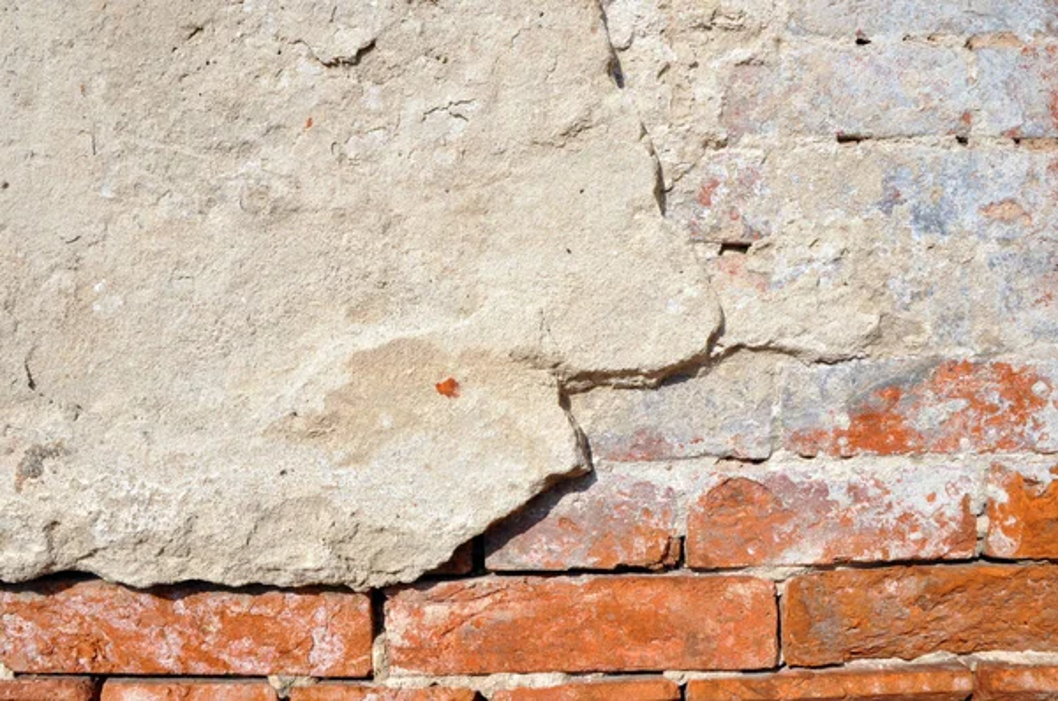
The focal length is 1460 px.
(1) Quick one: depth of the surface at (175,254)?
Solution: 36.7 inches or so.
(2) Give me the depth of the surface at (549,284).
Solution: 36.2 inches from the camera.
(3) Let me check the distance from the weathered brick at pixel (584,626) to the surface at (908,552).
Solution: Roughly 8.4 inches.
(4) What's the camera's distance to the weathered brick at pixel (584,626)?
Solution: 37.1 inches from the camera.
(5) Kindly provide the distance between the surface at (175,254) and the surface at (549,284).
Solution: It's about 9.4 inches.
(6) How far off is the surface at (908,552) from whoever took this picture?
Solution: Approximately 36.8 inches.
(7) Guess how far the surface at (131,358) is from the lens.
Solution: The camera is 36.8 inches from the surface at (131,358).
